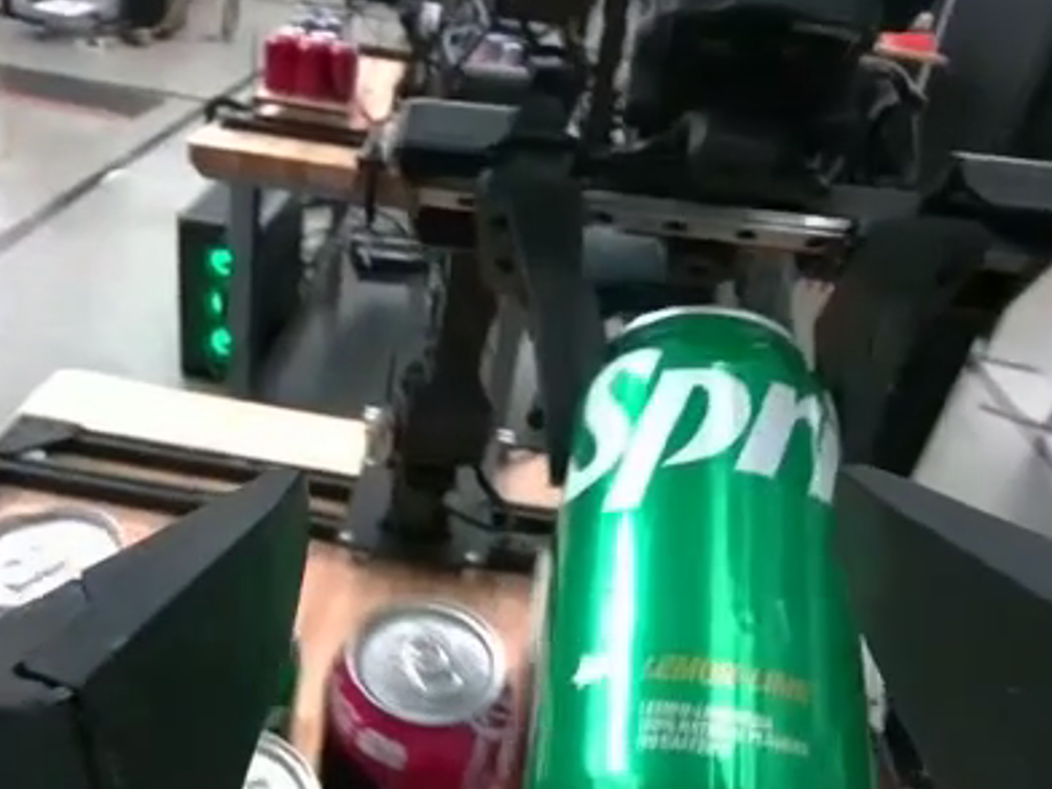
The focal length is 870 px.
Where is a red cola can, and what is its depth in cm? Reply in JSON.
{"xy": [419, 696], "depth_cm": 28.3}
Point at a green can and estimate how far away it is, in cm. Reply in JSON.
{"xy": [699, 672], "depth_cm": 15.6}
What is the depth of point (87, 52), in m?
5.109
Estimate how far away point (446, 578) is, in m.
0.734
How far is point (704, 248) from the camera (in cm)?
25.7
